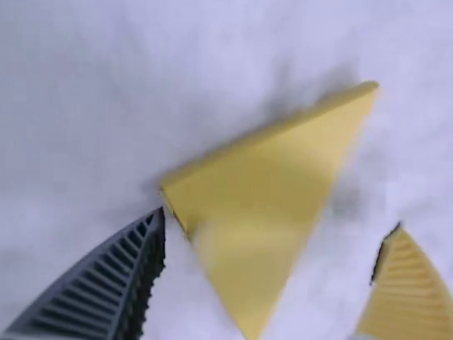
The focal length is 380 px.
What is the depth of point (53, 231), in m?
0.129
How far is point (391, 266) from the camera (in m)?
0.100
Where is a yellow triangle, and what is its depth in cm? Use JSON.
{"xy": [246, 202], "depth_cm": 11.8}
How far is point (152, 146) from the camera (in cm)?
12.0
